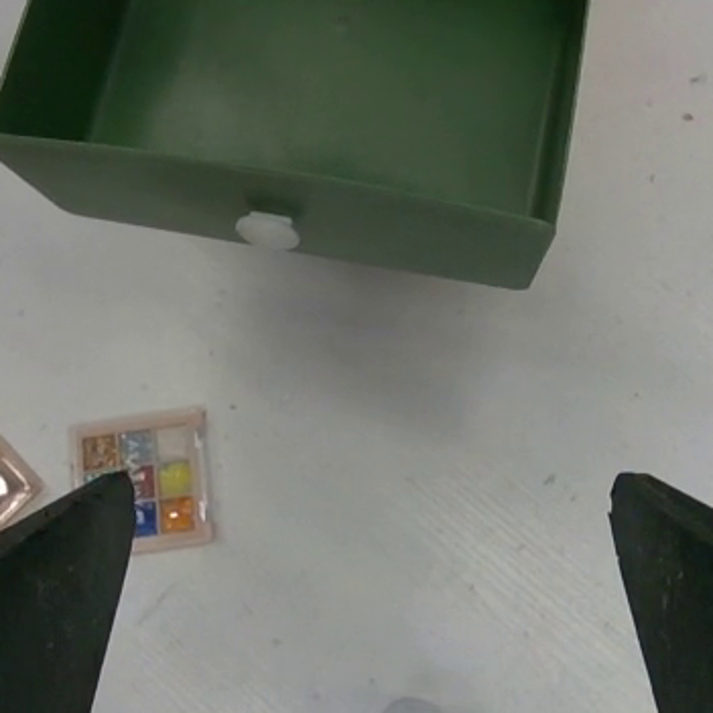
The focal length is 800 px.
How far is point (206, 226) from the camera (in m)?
0.280
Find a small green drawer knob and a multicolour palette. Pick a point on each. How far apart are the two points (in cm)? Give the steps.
Small green drawer knob: at (267, 230), depth: about 26.0 cm
Multicolour palette: at (157, 449), depth: about 41.8 cm
Offset across the image: about 11.8 cm
Depth offset = 41.8 - 26.0 = 15.8 cm
Distance = sqrt(offset across the image^2 + depth offset^2) = sqrt(11.8^2 + 15.8^2) = 19.7 cm
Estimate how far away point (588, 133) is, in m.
0.466
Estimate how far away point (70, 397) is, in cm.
43.0
